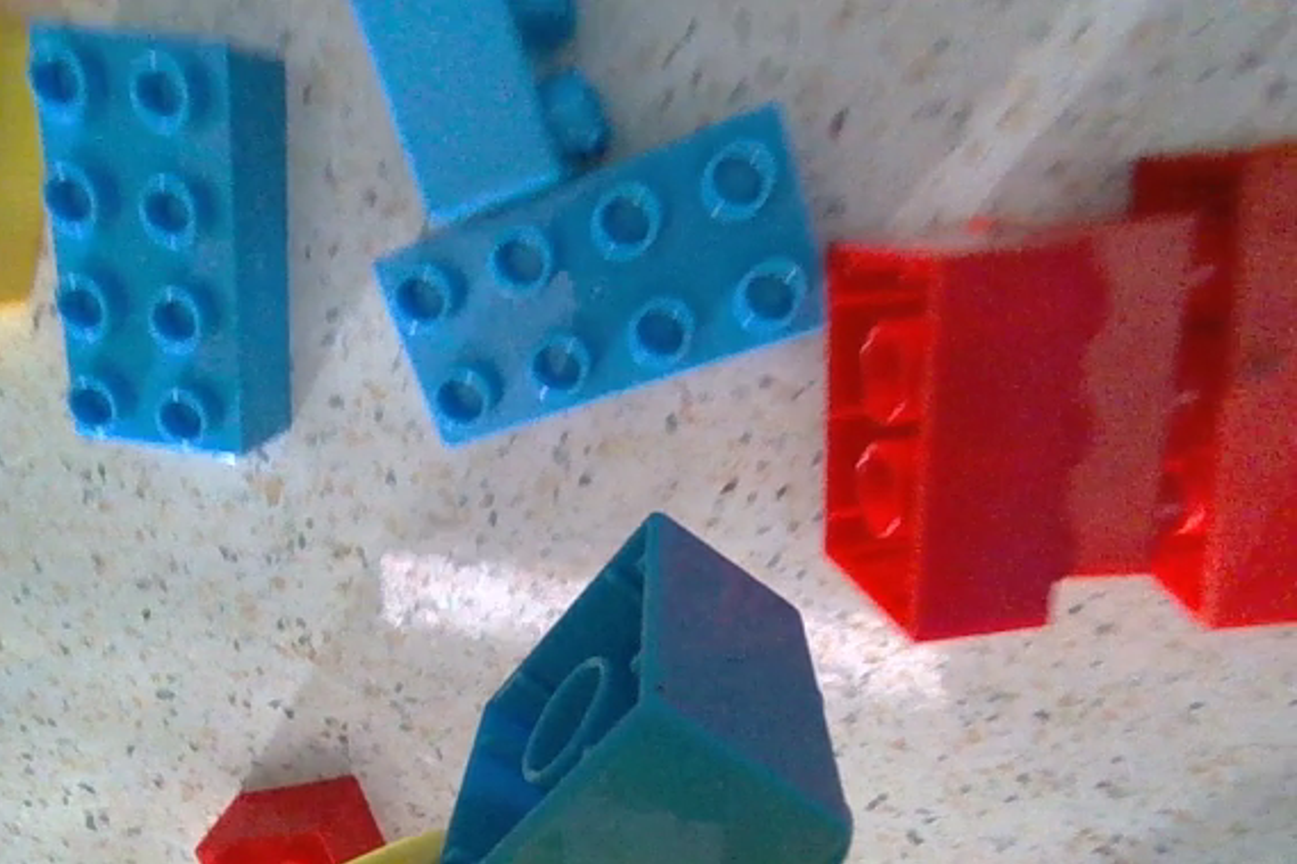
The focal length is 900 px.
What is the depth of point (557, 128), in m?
0.115
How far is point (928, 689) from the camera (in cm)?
16.9
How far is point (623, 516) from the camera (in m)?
0.165
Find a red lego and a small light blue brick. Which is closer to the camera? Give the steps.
Red lego: at (281, 835), depth: about 18.5 cm
Small light blue brick: at (671, 261), depth: about 12.7 cm
Depths: 12.7 < 18.5
Answer: small light blue brick
